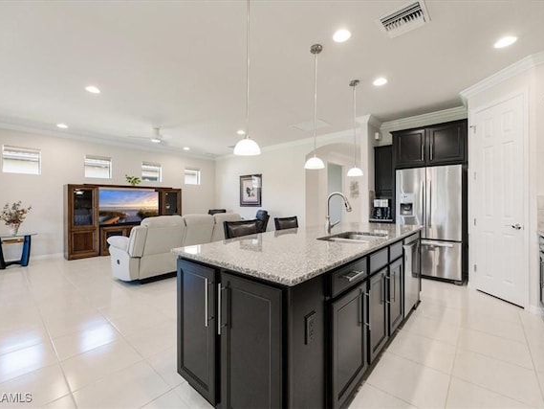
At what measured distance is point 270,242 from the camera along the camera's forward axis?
6.86ft

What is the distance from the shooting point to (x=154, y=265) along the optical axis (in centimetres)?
396

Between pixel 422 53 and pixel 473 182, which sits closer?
pixel 422 53

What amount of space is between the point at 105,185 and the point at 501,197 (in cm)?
743

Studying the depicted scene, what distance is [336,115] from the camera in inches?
188

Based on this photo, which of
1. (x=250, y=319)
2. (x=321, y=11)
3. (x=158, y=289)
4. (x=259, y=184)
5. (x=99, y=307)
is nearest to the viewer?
(x=250, y=319)

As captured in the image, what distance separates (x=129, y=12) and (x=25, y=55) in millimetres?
1592

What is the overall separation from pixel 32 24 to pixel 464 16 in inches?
149

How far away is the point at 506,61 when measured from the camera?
2.91 meters

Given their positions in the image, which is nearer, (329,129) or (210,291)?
(210,291)

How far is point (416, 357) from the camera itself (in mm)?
2073

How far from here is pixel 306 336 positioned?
123 cm

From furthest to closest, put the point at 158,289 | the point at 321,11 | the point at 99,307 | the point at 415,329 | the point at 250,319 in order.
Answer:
the point at 158,289, the point at 99,307, the point at 415,329, the point at 321,11, the point at 250,319

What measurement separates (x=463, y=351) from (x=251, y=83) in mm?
3665

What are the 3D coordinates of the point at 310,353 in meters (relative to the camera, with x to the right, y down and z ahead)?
(0.19, 0.73, 1.26)

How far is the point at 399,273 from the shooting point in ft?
7.79

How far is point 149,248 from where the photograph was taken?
3834mm

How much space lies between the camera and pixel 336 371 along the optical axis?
1395mm

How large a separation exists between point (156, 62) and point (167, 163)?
519 centimetres

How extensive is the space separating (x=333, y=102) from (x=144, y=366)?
4.12 metres

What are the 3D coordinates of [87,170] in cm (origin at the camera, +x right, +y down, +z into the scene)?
(-455, -85, 631)

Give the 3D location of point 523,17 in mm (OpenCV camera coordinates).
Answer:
(2167, -1608, 2216)

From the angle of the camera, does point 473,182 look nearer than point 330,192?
Yes
